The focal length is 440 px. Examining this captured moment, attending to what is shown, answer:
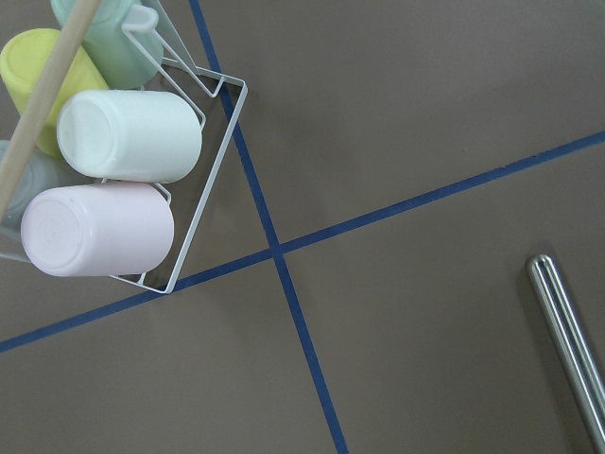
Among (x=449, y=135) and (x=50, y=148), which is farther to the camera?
(x=449, y=135)

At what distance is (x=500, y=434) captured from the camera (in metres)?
0.39

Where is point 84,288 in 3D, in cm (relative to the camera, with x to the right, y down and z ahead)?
(-21.8, 5.8, 43.9)

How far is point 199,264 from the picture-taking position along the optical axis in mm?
433

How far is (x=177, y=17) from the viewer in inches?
18.97

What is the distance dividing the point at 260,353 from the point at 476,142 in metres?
0.29

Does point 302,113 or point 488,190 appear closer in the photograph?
point 488,190

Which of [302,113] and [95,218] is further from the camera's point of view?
[302,113]

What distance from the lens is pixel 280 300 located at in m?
0.42

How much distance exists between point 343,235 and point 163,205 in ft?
0.56

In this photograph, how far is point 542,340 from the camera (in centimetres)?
39.6

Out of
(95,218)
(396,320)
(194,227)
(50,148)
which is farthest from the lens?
(194,227)

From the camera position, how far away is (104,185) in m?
0.31

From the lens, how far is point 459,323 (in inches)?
15.89

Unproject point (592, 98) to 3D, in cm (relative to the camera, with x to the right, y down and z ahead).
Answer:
(28.3, -12.8, 42.8)

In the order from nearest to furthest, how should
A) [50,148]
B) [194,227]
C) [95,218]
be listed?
[95,218] < [50,148] < [194,227]

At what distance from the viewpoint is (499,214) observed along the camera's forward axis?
417 millimetres

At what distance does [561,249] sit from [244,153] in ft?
1.04

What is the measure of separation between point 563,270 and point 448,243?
0.348ft

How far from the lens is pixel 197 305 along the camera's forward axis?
42.7cm

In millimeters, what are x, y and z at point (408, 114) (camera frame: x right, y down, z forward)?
(106, -115, 441)

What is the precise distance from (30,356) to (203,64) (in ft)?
1.13

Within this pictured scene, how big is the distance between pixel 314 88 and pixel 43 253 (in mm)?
296
